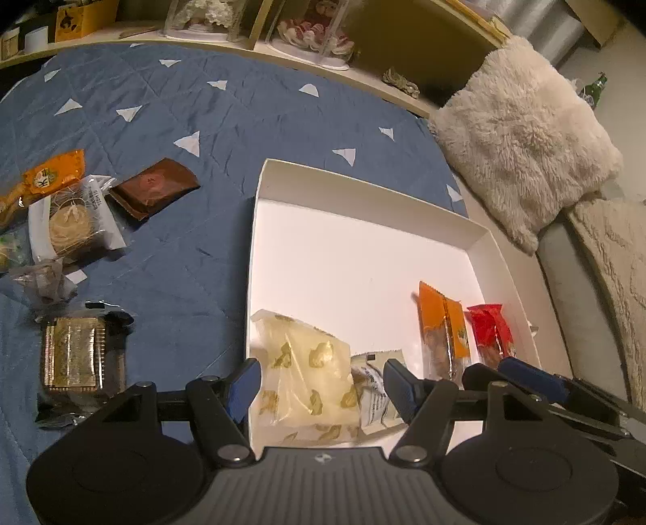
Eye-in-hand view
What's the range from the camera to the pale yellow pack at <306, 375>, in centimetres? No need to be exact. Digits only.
19
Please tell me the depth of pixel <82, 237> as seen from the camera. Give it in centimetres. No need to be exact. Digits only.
18
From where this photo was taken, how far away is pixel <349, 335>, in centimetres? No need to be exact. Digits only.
26
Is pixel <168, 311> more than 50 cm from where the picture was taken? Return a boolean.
false
